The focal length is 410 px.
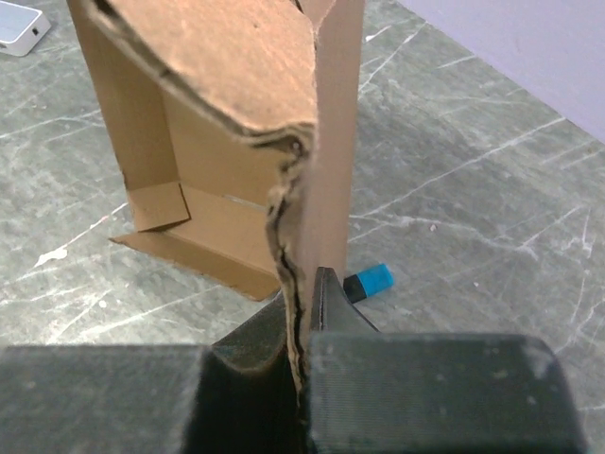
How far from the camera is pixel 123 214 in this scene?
1.557 ft

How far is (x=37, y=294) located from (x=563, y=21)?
653 mm

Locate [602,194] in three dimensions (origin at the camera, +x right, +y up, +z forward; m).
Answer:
(0.361, 0.039, 0.465)

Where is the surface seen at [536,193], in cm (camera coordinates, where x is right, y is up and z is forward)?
(27.9, 4.0, 46.8)

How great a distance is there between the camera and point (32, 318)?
42.8 centimetres

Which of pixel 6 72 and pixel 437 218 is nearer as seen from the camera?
pixel 437 218

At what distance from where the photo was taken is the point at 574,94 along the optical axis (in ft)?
1.616

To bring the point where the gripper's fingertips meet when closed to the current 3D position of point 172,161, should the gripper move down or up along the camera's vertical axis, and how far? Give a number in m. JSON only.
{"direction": "up", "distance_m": 0.088}

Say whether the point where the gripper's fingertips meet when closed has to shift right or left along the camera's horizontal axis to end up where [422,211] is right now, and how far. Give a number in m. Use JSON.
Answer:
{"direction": "right", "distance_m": 0.132}

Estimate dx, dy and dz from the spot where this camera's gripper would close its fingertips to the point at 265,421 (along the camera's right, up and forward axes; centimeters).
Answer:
(-1.1, -0.9, -9.1)

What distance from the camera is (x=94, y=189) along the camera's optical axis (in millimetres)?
490

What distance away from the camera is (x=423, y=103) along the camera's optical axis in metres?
0.530

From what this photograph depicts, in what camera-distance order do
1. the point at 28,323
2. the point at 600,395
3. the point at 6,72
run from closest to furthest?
the point at 600,395
the point at 28,323
the point at 6,72

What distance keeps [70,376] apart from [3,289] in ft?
1.652

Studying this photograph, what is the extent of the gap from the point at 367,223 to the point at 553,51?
0.320 metres

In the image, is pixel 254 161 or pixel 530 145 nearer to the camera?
pixel 254 161

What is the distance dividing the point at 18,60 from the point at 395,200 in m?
0.543

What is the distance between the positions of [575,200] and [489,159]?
11.0cm

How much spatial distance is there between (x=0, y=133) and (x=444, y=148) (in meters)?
0.550

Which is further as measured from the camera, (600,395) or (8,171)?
(8,171)

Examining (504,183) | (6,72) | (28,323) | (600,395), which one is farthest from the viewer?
(6,72)

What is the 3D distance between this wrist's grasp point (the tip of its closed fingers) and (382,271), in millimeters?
281

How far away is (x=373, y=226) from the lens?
45.8cm

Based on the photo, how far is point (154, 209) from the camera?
0.454 metres

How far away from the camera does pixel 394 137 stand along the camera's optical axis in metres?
0.508

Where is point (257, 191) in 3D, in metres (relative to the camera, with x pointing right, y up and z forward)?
(-0.046, 0.037, 0.437)

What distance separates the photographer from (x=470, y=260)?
436 millimetres
